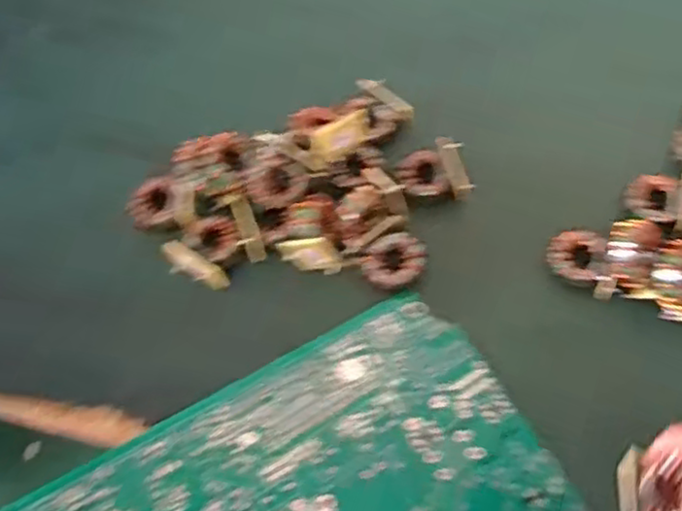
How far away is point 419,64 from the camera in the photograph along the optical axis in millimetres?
730

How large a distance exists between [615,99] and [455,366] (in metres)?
0.493

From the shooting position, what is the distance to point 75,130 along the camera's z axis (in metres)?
0.532

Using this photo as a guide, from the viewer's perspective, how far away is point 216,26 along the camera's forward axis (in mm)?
615

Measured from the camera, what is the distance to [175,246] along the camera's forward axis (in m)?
0.414

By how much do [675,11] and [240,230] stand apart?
1.794 feet

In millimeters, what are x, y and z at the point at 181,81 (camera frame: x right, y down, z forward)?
(-133, -148, 604)

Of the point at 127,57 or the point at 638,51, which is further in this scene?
the point at 638,51

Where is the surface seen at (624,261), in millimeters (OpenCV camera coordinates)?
(155, 4, 371)

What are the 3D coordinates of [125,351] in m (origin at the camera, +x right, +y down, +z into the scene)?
(-0.119, 0.052, 0.427)

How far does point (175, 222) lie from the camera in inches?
16.96

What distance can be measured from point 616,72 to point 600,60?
2.2 cm

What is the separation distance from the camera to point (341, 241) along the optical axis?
399 mm

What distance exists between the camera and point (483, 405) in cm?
37.3

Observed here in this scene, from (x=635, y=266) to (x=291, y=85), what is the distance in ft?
1.336

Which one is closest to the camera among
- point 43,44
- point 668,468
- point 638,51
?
point 668,468

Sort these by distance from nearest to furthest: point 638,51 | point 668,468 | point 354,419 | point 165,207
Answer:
point 668,468 → point 354,419 → point 165,207 → point 638,51

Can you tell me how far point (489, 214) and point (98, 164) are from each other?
427 millimetres

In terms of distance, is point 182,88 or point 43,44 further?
point 182,88

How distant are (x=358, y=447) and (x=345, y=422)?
1.4 cm

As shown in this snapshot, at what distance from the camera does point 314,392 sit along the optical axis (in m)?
0.370

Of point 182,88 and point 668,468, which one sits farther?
point 182,88

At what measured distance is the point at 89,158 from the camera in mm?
544
